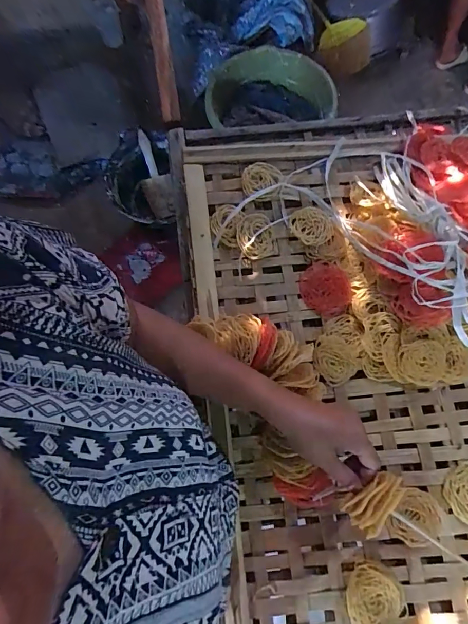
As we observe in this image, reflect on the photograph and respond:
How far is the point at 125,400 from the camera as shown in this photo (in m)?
0.31

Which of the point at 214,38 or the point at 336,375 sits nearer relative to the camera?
the point at 336,375

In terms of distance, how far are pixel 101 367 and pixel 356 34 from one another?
2418 millimetres

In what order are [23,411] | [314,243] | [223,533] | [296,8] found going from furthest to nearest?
[296,8] → [314,243] → [223,533] → [23,411]

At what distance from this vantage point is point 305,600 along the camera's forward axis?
47.0cm

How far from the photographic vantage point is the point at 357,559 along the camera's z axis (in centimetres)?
48.2

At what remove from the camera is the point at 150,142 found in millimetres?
1833

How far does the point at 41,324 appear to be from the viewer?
0.25m

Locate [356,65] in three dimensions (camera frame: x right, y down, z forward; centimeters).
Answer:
(68.8, -138.5, 219.3)

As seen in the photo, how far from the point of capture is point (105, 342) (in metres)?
0.31

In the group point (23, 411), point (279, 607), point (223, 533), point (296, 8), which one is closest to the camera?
point (23, 411)

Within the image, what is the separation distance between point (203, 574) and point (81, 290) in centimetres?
25.1

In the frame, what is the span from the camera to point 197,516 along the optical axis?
34.4 cm

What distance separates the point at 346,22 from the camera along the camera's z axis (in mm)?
1983

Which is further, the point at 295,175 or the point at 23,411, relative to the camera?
the point at 295,175

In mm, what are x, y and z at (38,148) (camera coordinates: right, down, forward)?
(-940, -789, 1922)

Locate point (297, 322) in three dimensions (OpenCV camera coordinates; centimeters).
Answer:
(9.2, 1.4, 56.6)

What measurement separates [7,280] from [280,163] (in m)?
0.49

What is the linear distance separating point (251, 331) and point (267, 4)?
2167 mm

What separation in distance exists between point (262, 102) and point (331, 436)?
74.09 inches

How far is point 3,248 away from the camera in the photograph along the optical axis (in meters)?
0.24

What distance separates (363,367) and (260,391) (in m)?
0.19

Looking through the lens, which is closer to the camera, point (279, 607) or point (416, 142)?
point (279, 607)
